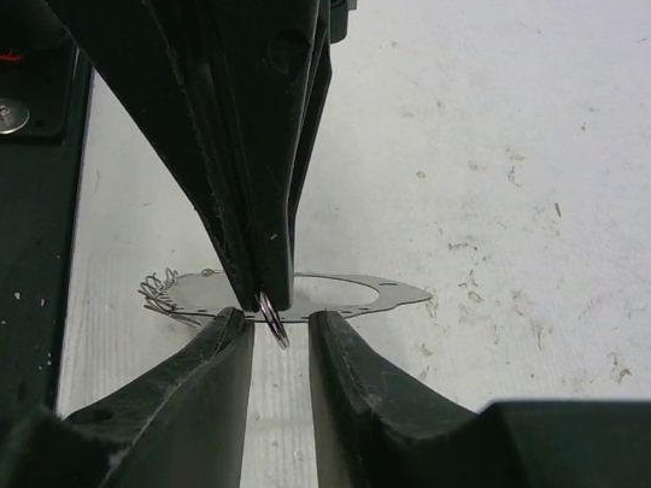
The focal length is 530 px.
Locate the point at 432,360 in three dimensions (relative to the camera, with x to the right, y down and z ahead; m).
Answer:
(0.066, 0.073, 0.329)

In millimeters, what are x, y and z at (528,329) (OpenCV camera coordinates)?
(134, 57, 356)

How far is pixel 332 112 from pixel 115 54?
321mm

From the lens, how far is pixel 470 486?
0.116 ft

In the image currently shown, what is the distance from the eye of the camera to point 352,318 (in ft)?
1.09

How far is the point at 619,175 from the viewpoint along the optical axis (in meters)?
0.45

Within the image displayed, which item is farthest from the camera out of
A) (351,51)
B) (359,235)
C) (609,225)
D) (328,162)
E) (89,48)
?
(351,51)

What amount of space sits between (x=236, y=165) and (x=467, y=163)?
32.3 cm

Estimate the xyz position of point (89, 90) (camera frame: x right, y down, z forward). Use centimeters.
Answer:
(-17.3, -11.3, 37.5)

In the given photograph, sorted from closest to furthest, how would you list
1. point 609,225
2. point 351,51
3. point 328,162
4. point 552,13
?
point 328,162 < point 609,225 < point 351,51 < point 552,13

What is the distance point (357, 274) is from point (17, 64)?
0.922 feet

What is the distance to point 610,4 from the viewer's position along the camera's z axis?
566 mm

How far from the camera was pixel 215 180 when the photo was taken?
0.12 metres

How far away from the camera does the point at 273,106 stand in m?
0.11

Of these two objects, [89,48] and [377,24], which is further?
[377,24]

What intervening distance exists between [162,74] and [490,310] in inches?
11.80

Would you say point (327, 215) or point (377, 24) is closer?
point (327, 215)

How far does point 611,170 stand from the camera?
1.464ft

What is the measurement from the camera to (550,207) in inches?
16.23

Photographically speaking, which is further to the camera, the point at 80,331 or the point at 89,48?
the point at 80,331

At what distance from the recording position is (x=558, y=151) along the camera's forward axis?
0.44 m

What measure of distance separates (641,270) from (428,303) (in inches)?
6.97

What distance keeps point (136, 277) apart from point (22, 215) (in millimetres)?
83
